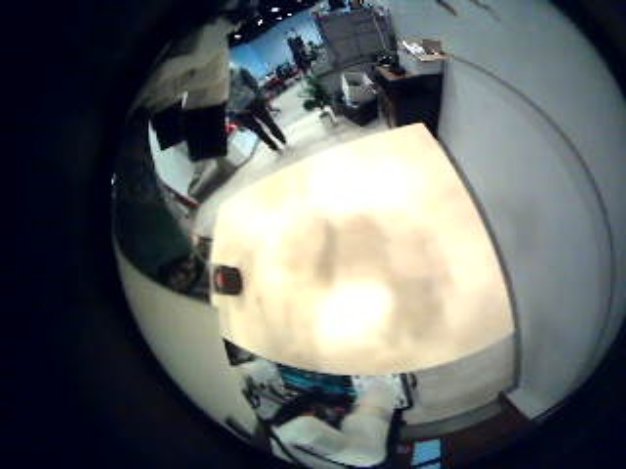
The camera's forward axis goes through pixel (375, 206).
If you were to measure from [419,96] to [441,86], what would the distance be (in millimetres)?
204

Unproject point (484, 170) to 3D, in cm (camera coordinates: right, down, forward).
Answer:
(70.5, -23.2, 80.6)

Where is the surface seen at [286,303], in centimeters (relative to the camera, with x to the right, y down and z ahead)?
(-26.9, 29.4, 34.5)

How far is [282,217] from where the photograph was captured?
47.4 centimetres

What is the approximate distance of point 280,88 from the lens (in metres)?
3.656

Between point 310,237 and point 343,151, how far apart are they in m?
0.343

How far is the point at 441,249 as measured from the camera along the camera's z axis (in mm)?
339

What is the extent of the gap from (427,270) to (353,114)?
6.149ft

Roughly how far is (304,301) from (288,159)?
6.373 ft

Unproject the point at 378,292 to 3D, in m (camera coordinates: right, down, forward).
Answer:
(0.006, 0.208, 0.325)

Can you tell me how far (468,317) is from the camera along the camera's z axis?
25.5 cm

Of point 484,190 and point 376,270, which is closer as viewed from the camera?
point 376,270

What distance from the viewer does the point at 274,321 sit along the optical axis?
323 mm

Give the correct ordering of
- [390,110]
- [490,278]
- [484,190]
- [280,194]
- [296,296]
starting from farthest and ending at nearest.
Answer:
[390,110] > [484,190] > [280,194] > [296,296] > [490,278]

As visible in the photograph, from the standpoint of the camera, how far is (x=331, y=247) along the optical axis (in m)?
0.395

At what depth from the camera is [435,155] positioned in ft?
1.500

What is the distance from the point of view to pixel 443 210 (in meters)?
0.378

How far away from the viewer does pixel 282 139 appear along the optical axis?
1.789 metres

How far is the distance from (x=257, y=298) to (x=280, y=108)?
4.252 m

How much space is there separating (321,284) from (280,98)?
5.401 meters

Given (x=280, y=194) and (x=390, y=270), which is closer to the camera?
(x=390, y=270)

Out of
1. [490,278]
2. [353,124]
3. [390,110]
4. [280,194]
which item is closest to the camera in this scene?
[490,278]

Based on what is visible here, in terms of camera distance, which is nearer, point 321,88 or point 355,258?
point 355,258
